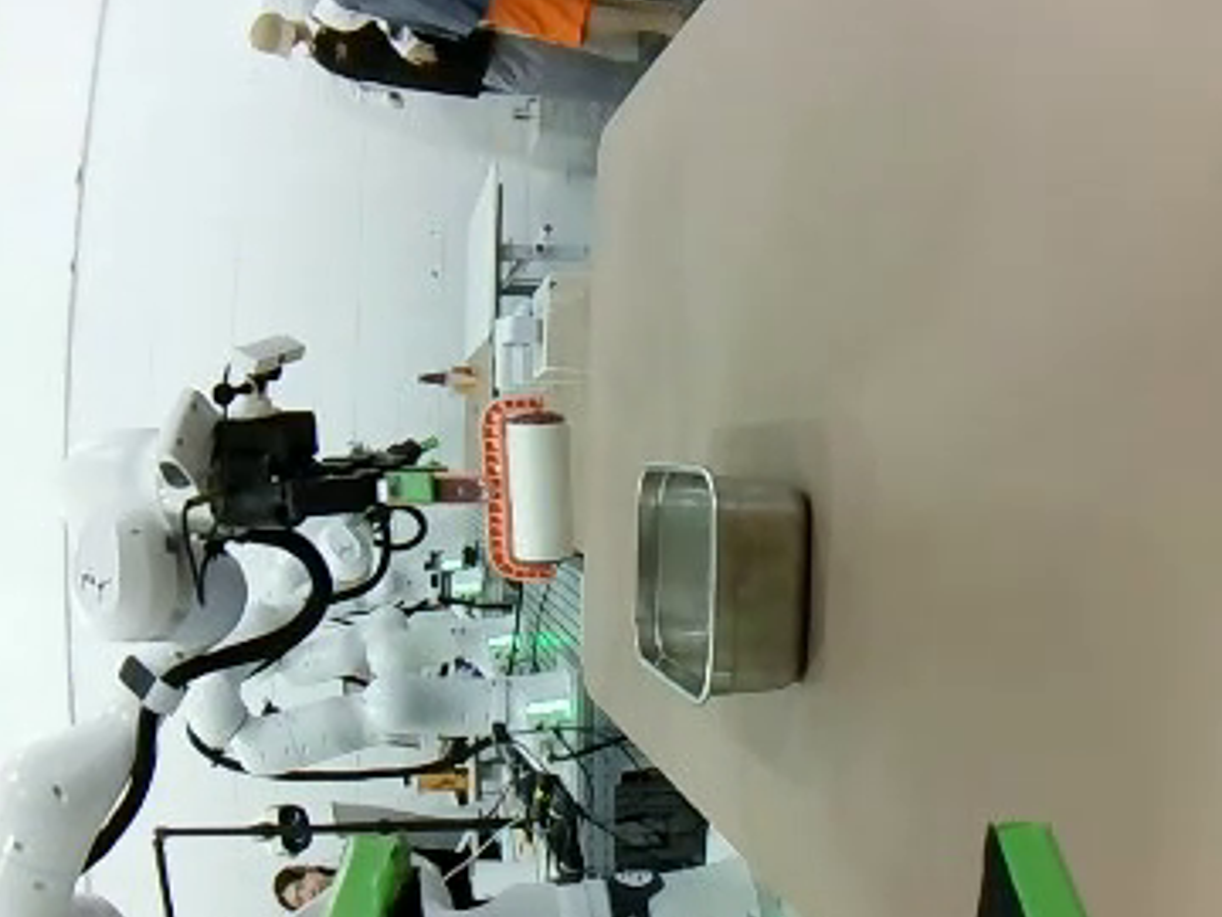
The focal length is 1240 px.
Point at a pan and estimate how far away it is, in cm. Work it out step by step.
Location: (721, 575)
Endpoints: (724, 477), (724, 694)
Span in the image = 694 - 477 = 217 px
Real span ≈ 11.1 cm
Depth = focal length × real span / span in the image = 1240 × 11.1 / 217 = 63.4 cm
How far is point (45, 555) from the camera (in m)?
3.795
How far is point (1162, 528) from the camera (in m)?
0.363
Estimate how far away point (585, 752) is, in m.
2.241
